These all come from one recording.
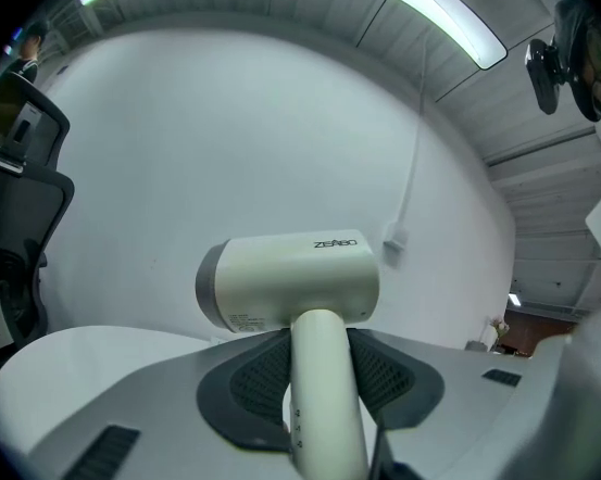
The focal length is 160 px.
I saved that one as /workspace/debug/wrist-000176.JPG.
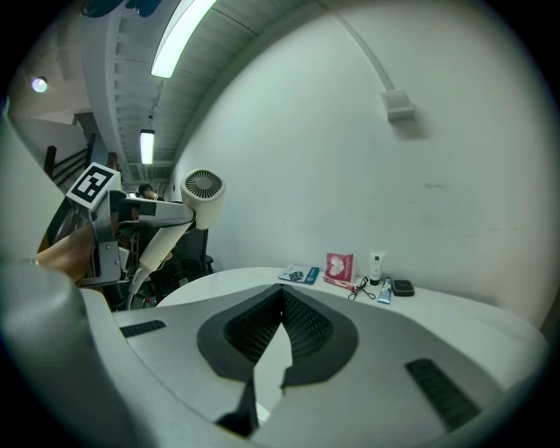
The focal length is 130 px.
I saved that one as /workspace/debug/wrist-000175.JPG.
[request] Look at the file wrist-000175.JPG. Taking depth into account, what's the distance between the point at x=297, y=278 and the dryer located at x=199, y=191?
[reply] I get 43.6 centimeters.
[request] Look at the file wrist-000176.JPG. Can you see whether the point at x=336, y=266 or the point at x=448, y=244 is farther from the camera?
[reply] Looks like the point at x=448, y=244.
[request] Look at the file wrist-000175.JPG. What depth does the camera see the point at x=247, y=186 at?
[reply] The point at x=247, y=186 sits about 76.1 centimeters away.
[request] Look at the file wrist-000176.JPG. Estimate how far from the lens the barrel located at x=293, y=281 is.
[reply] Maybe 9.0 centimeters.
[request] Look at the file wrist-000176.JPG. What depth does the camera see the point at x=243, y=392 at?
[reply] Close to 4.8 centimeters.
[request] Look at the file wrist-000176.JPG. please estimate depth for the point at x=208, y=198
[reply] It's 48.6 centimeters away.
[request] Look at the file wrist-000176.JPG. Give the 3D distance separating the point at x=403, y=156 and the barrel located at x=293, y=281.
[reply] Close to 85.7 centimeters.
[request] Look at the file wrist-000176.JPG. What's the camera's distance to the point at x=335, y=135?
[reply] 58.7 centimeters or so.
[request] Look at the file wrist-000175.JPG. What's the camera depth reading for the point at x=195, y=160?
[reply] Its depth is about 135.1 centimeters.
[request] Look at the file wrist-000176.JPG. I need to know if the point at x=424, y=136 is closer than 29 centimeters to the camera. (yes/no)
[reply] no
